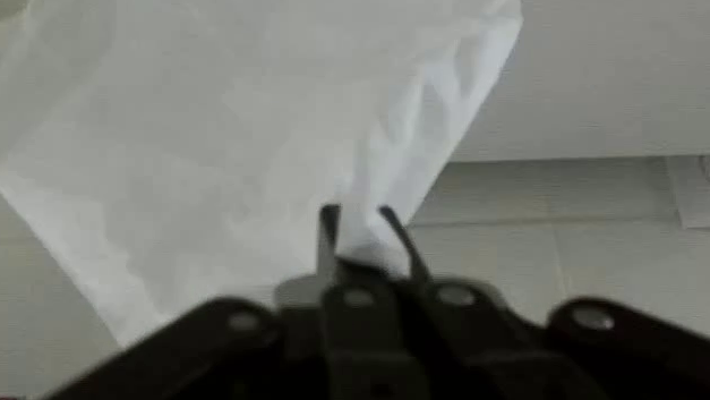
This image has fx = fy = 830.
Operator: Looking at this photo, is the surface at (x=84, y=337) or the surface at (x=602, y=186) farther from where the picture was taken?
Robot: That's the surface at (x=602, y=186).
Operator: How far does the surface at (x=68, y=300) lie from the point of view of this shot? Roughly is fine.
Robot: I'd say 45 cm.
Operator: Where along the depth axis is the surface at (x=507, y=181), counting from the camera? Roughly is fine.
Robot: 52 cm or so.
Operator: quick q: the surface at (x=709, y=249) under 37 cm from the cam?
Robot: No
